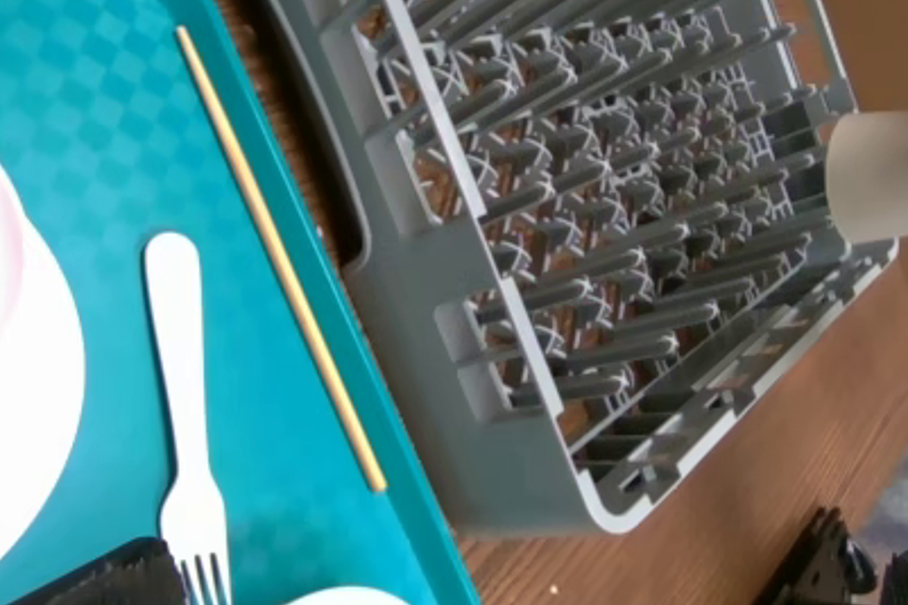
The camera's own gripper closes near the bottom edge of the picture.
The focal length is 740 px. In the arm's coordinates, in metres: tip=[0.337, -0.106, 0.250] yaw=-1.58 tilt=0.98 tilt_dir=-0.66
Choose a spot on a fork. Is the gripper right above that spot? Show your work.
Fork: pixel (195, 517)
Spot straight below the gripper: (73, 532)
Gap right in the picture ≈ 0.043 m
Gap up in the picture ≈ 0.006 m
Picture right, in the arm's axes = (cos(yaw), sin(yaw)) = (cos(-1.58), sin(-1.58)) = (-0.009, -1.000)
Picture up, in the arm's axes = (-sin(yaw), cos(yaw)) = (1.000, -0.009)
Move = gap right × picture right + gap up × picture up = 0.043 × (-0.009, -1.000) + 0.006 × (1.000, -0.009) = (0.006, -0.043) m
Target = tip + move = (0.337, -0.106) + (0.006, -0.043) = (0.343, -0.149) m
Length of the move = √(0.006² + (-0.043)²) = 0.043 m
Lined up (within 0.02 m)? 0.043 ≥ 0.02, so no
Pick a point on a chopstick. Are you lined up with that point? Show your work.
Chopstick: pixel (229, 143)
Spot straight below the gripper: (73, 532)
Gap right in the picture ≈ 0.037 m
Gap up in the picture ≈ 0.175 m
Picture right, in the arm's axes = (cos(yaw), sin(yaw)) = (cos(-1.58), sin(-1.58)) = (-0.009, -1.000)
Picture up, in the arm's axes = (-sin(yaw), cos(yaw)) = (1.000, -0.009)
Move = gap right × picture right + gap up × picture up = 0.037 × (-0.009, -1.000) + 0.175 × (1.000, -0.009) = (0.175, -0.039) m
Target = tip + move = (0.337, -0.106) + (0.175, -0.039) = (0.512, -0.145) m
Length of the move = √(0.175² + (-0.039)²) = 0.179 m
Lined up (within 0.02 m)? 0.179 ≥ 0.02, so no
